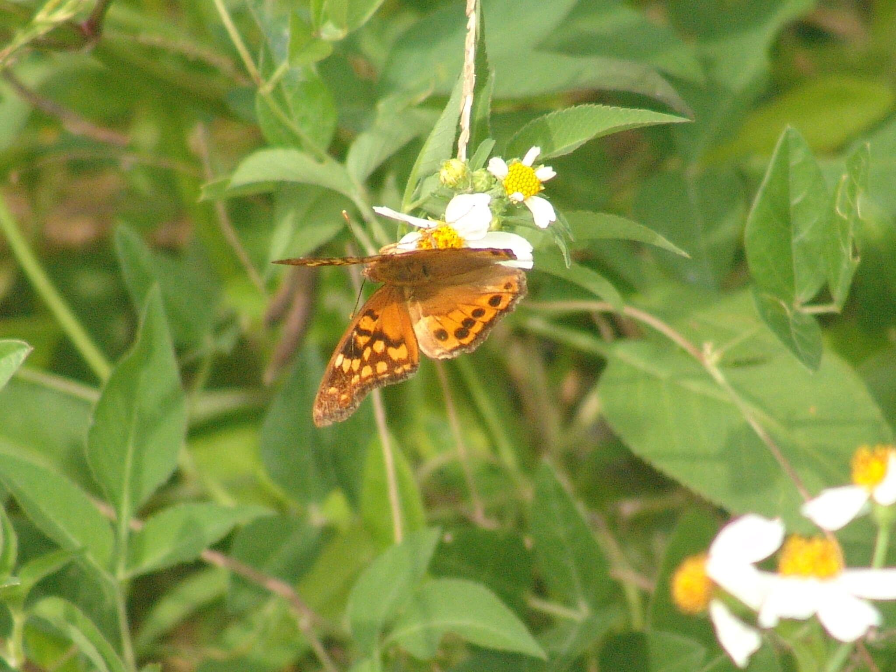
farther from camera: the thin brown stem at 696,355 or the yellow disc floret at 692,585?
The thin brown stem
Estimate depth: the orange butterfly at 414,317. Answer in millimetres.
279 millimetres
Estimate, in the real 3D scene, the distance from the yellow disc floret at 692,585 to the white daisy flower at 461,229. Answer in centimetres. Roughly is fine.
8 centimetres
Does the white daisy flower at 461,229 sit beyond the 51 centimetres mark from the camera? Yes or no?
No
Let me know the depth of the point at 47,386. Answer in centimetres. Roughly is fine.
37 centimetres
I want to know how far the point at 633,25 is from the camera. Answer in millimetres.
339 millimetres
